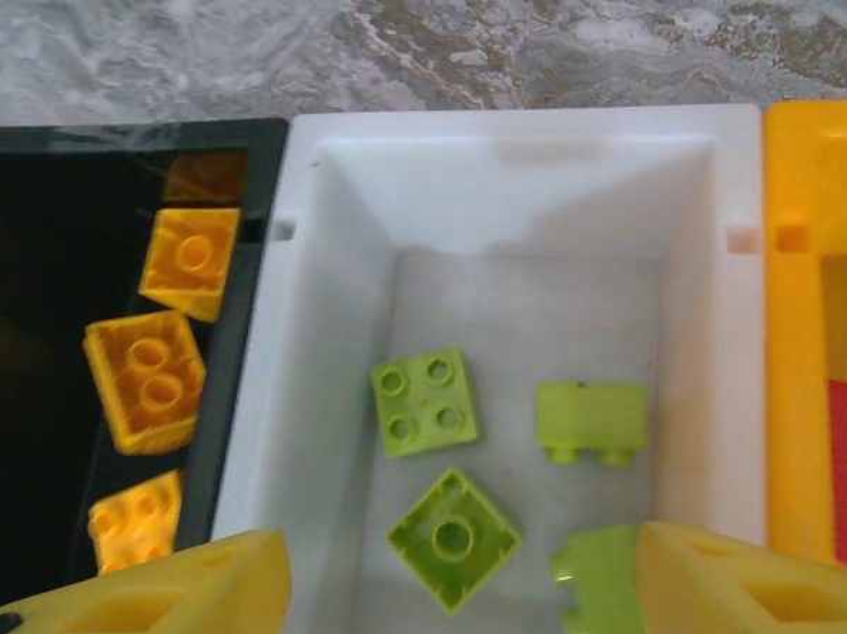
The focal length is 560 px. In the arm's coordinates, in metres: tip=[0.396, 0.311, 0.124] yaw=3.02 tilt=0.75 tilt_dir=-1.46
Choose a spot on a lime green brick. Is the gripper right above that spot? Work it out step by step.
Lime green brick: pixel (455, 540)
Spot straight below the gripper: (517, 530)
Offset right in the image ≈ -0.020 m
Offset up in the image ≈ -0.003 m
Image right, in the arm's axes = (cos(yaw), sin(yaw)) = (cos(3.02), sin(3.02)) = (-0.993, 0.121)
Image up, in the arm's axes = (-sin(yaw), cos(yaw)) = (-0.121, -0.993)
Move = offset right · image right + offset up · image up = -0.020 · (-0.993, 0.121) + (-0.003) · (-0.121, -0.993) = (0.020, 0.001) m
Goal = tip + move = (0.396, 0.311) + (0.020, 0.001) = (0.416, 0.312) m
Distance to move = √(0.020² + 0.001²) = 0.02002 m
Lined up (within 0.02 m)? 0.02002 ≥ 0.02, so no
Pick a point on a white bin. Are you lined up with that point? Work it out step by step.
White bin: pixel (578, 242)
Spot straight below the gripper: (517, 530)
Offset right in the image ≈ 0.026 m
Offset up in the image ≈ 0.093 m
Image right, in the arm's axes = (cos(yaw), sin(yaw)) = (cos(3.02), sin(3.02)) = (-0.993, 0.121)
Image up, in the arm's axes = (-sin(yaw), cos(yaw)) = (-0.121, -0.993)
Move = offset right · image right + offset up · image up = 0.026 · (-0.993, 0.121) + 0.093 · (-0.121, -0.993) = (-0.037, -0.089) m
Goal = tip + move = (0.396, 0.311) + (-0.037, -0.089) = (0.359, 0.222) m
Distance to move = √((-0.037)² + (-0.089)²) = 0.096 m
Lined up (within 0.02 m)? 0.096 ≥ 0.02, so no
